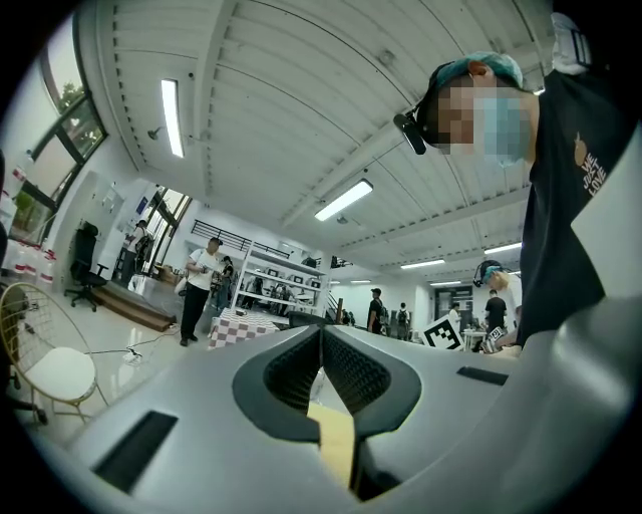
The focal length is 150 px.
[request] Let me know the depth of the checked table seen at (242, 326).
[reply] around 1.32 metres
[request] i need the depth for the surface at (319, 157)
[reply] around 1.96 metres
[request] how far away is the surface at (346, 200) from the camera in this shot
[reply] around 2.18 metres
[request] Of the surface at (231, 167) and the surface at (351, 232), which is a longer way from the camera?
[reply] the surface at (351, 232)
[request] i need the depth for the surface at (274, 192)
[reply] around 2.88 metres
